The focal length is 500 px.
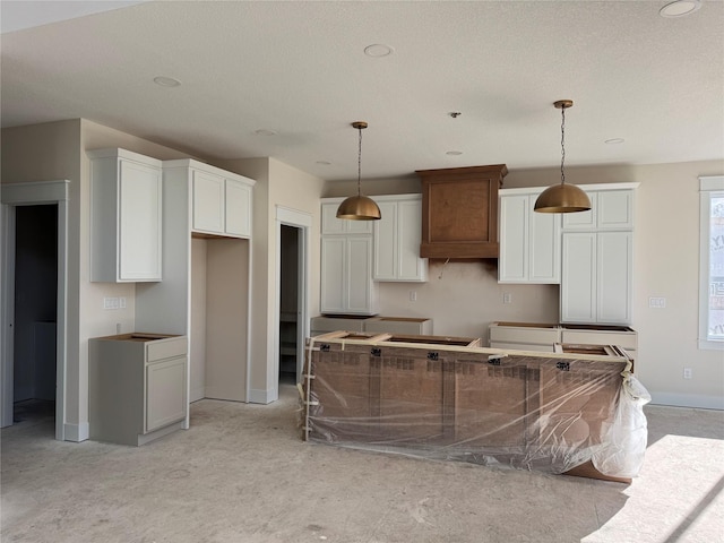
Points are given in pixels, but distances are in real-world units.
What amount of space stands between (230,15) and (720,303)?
224 inches

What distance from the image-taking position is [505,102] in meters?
3.69

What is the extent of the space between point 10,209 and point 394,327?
4.08m

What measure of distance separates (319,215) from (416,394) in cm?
336

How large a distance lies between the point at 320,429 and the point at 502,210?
10.8 feet

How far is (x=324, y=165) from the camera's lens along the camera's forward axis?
5941 mm

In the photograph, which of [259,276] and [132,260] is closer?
[132,260]

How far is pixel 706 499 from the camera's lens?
10.7 ft

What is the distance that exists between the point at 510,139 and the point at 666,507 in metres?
3.17

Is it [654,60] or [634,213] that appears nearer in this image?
[654,60]

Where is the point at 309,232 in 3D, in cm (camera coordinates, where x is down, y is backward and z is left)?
(-50, -640, 67)

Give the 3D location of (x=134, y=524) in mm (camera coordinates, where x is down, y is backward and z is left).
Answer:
(1425, -2842, 1285)

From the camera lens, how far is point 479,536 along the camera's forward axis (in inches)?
108

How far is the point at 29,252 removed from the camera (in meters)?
5.60

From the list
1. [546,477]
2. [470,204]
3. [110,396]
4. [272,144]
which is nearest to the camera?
[546,477]

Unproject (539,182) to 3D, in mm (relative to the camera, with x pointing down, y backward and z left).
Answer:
(-1074, -6094, -2140)

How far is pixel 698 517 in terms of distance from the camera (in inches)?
119

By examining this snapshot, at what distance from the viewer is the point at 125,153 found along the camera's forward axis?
166 inches

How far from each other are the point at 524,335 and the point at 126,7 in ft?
15.5

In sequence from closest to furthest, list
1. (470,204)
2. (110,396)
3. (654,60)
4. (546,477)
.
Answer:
(654,60), (546,477), (110,396), (470,204)

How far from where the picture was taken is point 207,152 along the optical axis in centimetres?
536

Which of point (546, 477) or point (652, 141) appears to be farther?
point (652, 141)

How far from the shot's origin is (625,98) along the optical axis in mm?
3607
